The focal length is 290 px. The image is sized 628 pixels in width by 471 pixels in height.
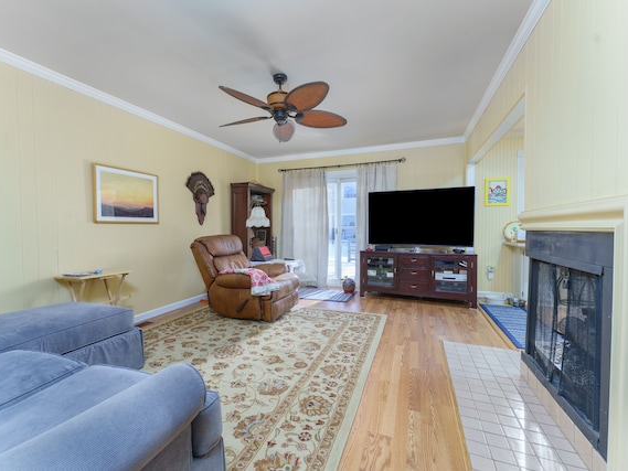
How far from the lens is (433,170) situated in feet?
14.7

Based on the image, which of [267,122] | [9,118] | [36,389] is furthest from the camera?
[267,122]

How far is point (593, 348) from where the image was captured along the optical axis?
4.17ft

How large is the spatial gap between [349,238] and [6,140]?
4297 mm

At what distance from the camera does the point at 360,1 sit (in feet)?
5.73

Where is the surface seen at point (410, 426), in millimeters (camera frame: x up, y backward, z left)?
(-1018, -1536, -509)

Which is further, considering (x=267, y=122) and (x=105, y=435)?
(x=267, y=122)

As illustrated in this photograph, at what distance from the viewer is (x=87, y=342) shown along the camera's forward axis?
68.9 inches

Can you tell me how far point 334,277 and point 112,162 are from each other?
370 cm

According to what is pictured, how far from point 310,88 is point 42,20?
1.82m

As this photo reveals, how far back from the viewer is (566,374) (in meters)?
1.49

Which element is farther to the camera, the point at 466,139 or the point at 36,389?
the point at 466,139

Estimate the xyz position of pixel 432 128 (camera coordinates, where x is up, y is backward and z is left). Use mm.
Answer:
(1458, -3937, -1603)

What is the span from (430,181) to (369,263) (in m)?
1.60

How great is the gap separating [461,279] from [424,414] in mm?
2632

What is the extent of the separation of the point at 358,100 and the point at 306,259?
2.87 m

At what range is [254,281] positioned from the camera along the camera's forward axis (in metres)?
3.06

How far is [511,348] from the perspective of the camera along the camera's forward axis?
2520 millimetres

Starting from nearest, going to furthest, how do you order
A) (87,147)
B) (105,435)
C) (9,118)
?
(105,435) → (9,118) → (87,147)

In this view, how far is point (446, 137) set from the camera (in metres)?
4.34

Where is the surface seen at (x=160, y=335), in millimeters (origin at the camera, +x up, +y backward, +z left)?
(-978, -2731, 1496)

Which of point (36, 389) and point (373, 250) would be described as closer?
point (36, 389)

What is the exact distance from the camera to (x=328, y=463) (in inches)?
50.5
